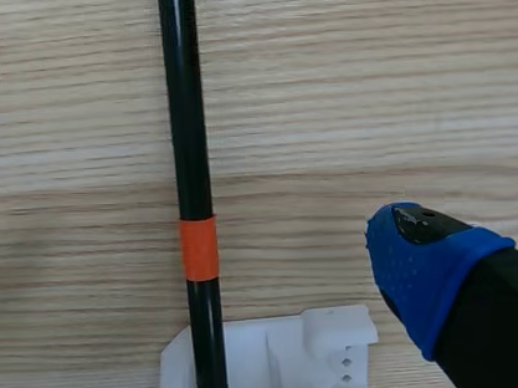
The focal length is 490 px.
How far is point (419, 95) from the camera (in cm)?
17.8
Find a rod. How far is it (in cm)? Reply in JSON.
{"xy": [184, 95], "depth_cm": 15.5}
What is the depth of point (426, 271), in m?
0.090
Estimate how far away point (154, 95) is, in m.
0.176
